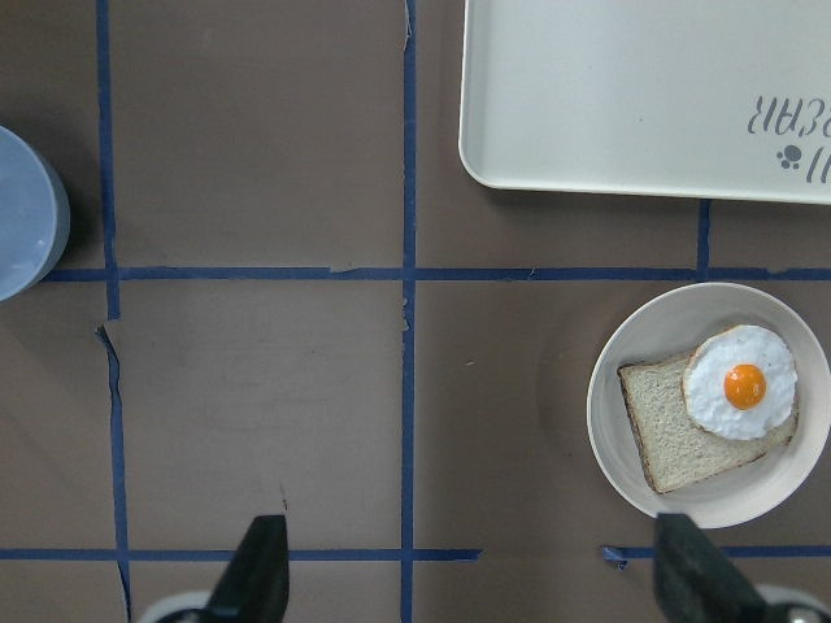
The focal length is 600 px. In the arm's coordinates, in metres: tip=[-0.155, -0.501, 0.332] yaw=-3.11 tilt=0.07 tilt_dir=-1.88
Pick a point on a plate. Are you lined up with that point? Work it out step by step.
Plate: at (677, 321)
Where the gripper would land: (428, 365)
Offset right in the image: about 0.202 m
Offset up in the image: about 0.034 m
Image right, in the arm's axes = (cos(yaw), sin(yaw)) = (cos(-3.11), sin(-3.11)) = (-1.000, -0.032)
Image up, in the arm's axes = (-sin(yaw), cos(yaw)) = (0.032, -1.000)
Move = offset right * image right + offset up * image up = 0.202 * (-1.000, -0.032) + 0.034 * (0.032, -1.000) = (-0.201, -0.040) m
Goal = tip + move = (-0.155, -0.501) + (-0.201, -0.040) = (-0.356, -0.541) m
Distance to move = sqrt((-0.201)^2 + (-0.040)^2) = 0.205 m
Lined up (within 0.02 m)? 0.205 >= 0.02, so no
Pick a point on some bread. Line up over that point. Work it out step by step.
Bread: at (679, 453)
Where the gripper would land: (428, 365)
Offset right in the image: about 0.202 m
Offset up in the image: about -0.074 m
Image right, in the arm's axes = (cos(yaw), sin(yaw)) = (cos(-3.11), sin(-3.11)) = (-1.000, -0.032)
Image up, in the arm's axes = (-sin(yaw), cos(yaw)) = (0.032, -1.000)
Move = offset right * image right + offset up * image up = 0.202 * (-1.000, -0.032) + (-0.074) * (0.032, -1.000) = (-0.204, 0.068) m
Goal = tip + move = (-0.155, -0.501) + (-0.204, 0.068) = (-0.359, -0.433) m
Distance to move = sqrt((-0.204)^2 + 0.068^2) = 0.215 m
Lined up before the move (within 0.02 m)? 0.215 >= 0.02, so no
